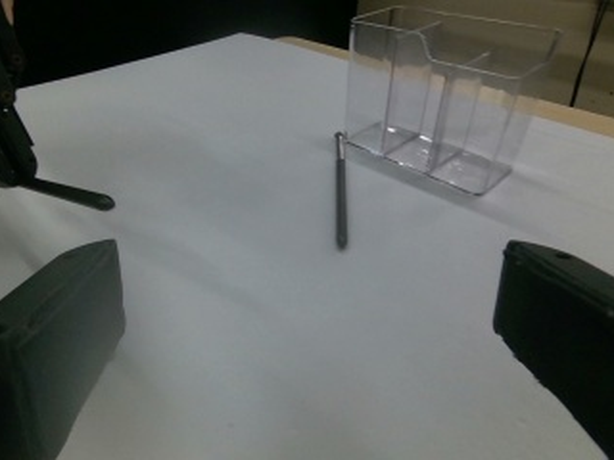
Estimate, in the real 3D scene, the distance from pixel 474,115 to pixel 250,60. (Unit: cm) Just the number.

36.3

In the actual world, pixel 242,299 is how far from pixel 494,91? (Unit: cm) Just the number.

19.6

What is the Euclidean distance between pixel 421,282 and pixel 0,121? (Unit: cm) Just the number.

24.8

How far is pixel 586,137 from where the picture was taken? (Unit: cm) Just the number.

37.8

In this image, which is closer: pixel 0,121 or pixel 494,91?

pixel 0,121

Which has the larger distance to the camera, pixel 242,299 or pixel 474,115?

pixel 474,115

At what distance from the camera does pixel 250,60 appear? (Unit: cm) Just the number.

55.0

